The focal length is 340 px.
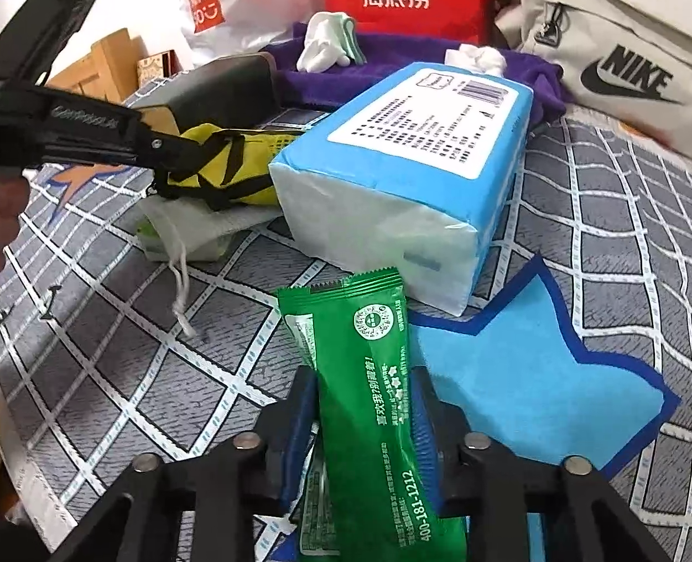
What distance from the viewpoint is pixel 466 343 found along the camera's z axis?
12.9 centimetres

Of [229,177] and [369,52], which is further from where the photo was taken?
[369,52]

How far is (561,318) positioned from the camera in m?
0.131

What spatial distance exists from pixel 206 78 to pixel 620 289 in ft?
1.019

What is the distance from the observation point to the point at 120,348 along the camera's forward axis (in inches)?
5.73

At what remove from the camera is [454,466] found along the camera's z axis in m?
0.065

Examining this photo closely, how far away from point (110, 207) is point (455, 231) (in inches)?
10.21

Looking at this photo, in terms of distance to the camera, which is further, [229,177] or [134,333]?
[229,177]

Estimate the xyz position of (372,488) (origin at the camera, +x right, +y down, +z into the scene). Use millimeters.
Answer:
(7, 63, 90)

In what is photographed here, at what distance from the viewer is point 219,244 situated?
0.167m

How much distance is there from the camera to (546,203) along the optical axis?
181 millimetres

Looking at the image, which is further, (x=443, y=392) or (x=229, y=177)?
(x=229, y=177)

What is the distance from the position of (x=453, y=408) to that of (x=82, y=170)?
428mm

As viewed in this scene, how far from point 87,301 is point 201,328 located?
3.82 inches

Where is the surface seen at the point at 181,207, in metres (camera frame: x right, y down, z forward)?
(-0.089, -0.040, 0.166)

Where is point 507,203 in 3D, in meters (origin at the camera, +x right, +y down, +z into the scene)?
(0.094, -0.046, 0.180)

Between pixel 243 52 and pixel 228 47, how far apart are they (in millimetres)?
31

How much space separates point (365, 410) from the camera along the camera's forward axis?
0.106 m

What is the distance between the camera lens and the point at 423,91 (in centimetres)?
16.0

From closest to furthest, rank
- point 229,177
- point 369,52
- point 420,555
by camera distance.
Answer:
1. point 420,555
2. point 229,177
3. point 369,52

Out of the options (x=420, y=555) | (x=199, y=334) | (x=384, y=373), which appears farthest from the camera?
(x=199, y=334)

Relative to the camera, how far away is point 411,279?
138mm
